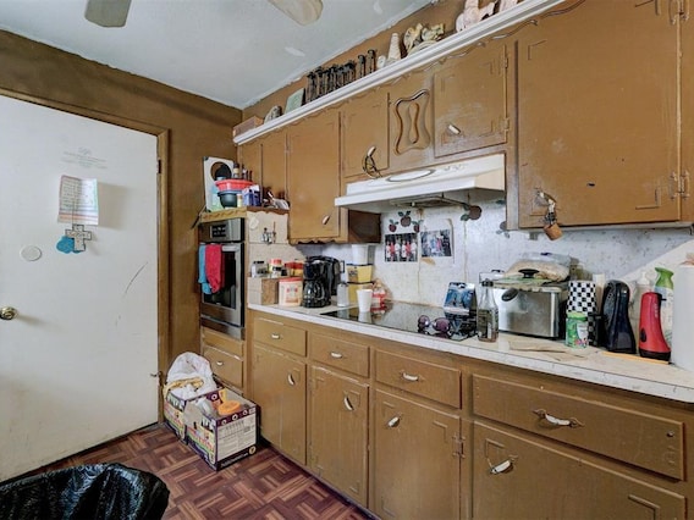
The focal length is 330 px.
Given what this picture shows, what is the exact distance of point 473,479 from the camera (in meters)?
1.23

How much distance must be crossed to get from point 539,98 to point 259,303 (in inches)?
73.0

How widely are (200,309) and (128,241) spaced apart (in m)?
0.73

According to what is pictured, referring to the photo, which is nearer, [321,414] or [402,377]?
[402,377]

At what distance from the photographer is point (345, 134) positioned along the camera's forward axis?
1.99 meters

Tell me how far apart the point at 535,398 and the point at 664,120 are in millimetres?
994

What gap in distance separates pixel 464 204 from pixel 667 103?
908mm

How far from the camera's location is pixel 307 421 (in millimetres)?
1865

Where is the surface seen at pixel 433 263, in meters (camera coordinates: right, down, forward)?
(0.52, 0.02, 1.98)

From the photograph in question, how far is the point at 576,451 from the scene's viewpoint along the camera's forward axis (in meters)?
1.01

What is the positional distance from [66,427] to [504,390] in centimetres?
258

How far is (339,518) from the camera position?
5.34 ft

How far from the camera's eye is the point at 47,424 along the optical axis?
6.85ft

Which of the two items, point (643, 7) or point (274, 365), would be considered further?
point (274, 365)

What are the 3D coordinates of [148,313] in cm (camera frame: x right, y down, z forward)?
(-144, 39, 249)

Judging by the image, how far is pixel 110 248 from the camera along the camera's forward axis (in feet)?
7.59

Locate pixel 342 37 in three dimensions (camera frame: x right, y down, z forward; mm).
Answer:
(-22, -1388, 2067)

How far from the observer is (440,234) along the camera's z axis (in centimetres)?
194

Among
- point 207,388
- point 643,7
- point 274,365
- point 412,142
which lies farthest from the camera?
point 207,388

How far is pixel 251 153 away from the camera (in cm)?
275

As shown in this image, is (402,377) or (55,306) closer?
(402,377)

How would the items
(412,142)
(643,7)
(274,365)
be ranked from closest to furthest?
(643,7)
(412,142)
(274,365)

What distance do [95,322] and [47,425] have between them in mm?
630
